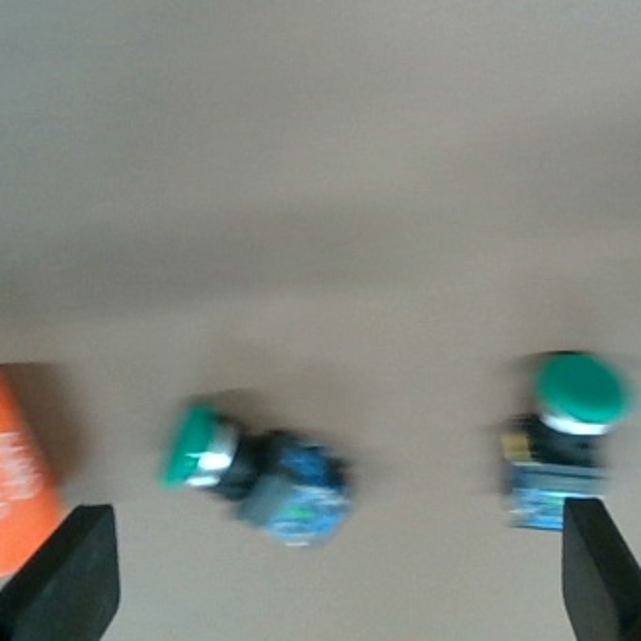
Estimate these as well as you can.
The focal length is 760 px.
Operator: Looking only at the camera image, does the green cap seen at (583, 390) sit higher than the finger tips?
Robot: Yes
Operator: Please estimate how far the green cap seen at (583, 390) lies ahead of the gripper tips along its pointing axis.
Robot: 14.5 cm
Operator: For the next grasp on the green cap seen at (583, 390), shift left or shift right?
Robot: Right
